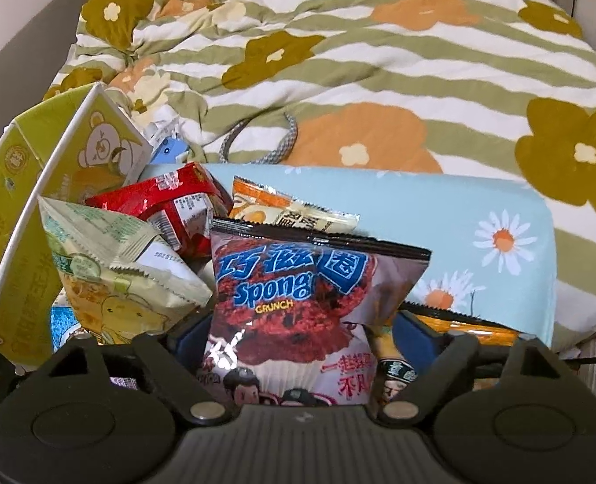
In this image, is the point at (458, 265) over 10 cm away from the camera?
(A) Yes
(B) No
=> (A)
Which is the more distant of the point at (274, 112) and the point at (274, 328)?
(A) the point at (274, 328)
(B) the point at (274, 112)
=> (B)
Roughly how far is the point at (62, 221) from the point at (274, 328) in the actual scene?
(A) 20 cm
(B) 13 cm
=> (B)
